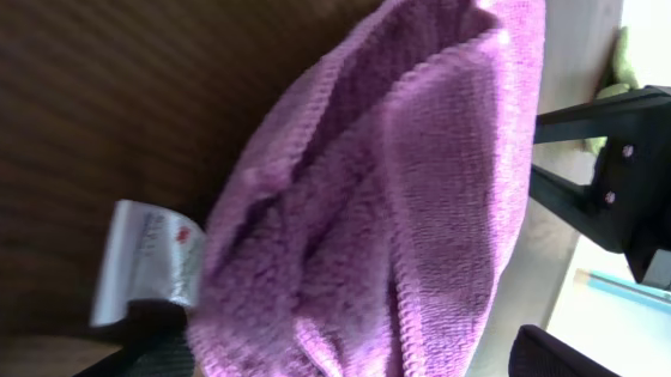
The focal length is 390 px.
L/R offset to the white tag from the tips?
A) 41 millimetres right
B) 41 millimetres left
B)
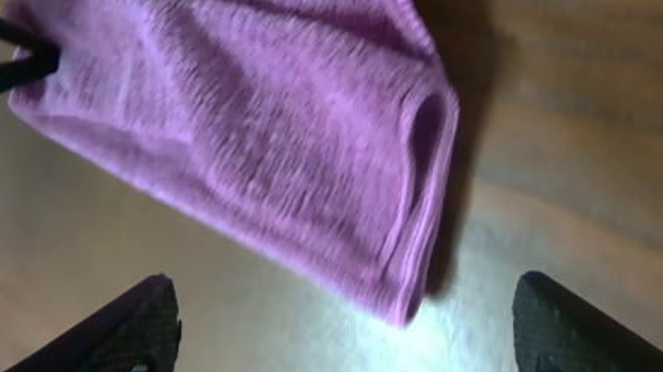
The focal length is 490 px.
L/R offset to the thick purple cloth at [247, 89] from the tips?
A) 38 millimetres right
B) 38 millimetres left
B)
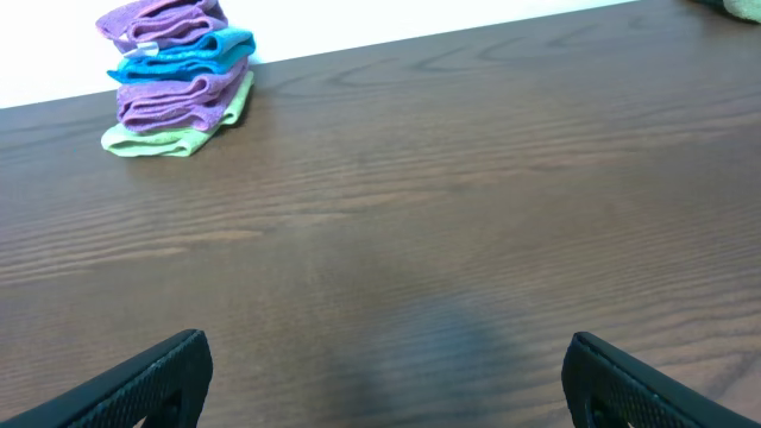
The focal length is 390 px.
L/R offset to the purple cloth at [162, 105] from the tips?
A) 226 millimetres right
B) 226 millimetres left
B)
